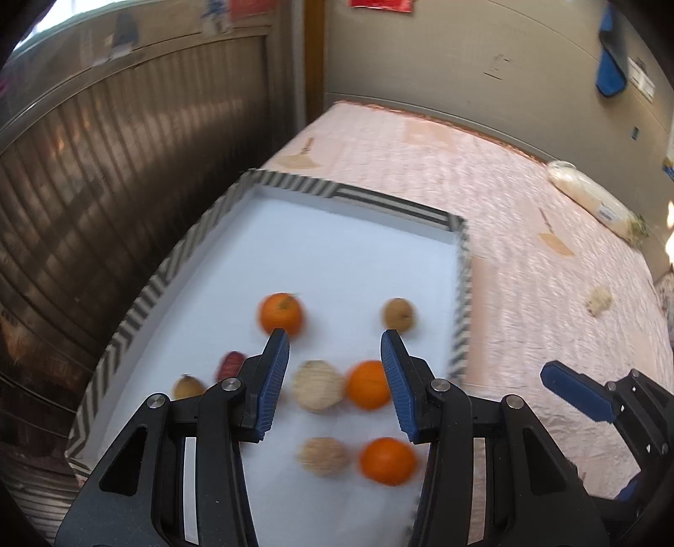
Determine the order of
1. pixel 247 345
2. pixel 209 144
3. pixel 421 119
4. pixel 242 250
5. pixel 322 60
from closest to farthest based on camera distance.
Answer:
pixel 247 345 < pixel 242 250 < pixel 209 144 < pixel 421 119 < pixel 322 60

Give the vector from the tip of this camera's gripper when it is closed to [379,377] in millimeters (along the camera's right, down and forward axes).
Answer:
(27, 24, 9)

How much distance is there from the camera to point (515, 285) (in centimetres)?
21.6

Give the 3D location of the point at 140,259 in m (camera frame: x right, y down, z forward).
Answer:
(-0.282, -0.023, 0.305)

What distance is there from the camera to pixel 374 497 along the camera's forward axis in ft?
0.375

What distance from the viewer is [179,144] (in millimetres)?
309

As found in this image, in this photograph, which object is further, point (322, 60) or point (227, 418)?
point (322, 60)

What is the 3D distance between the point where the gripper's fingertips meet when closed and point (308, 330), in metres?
0.056

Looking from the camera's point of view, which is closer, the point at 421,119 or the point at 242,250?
the point at 242,250

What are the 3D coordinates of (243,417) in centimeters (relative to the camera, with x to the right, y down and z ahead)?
(-2.7, 4.2, 6.6)

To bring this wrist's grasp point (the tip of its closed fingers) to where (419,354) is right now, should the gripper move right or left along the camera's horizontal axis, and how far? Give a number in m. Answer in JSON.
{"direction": "right", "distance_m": 0.062}

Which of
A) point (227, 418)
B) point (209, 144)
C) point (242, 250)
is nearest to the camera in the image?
point (227, 418)

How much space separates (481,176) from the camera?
34.1cm

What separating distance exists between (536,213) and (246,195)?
40.6 cm

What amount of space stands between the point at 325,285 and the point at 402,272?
6.7 cm

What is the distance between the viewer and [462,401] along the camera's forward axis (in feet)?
0.219

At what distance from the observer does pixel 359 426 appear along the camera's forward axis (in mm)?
144

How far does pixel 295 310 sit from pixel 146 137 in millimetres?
317

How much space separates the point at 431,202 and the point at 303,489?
305 millimetres

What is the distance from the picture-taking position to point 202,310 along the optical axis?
18.8 cm

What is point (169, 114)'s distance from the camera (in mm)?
264

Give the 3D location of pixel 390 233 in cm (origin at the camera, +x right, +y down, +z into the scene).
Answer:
(5.5, -4.1, 24.6)

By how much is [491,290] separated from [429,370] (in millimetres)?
168

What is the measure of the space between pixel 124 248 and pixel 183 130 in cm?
19.6

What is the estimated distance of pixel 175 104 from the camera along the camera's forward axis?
262mm

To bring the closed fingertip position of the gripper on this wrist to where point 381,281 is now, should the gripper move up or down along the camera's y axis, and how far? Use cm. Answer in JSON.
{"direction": "up", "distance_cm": 3.0}

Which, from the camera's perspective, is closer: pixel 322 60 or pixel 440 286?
pixel 440 286
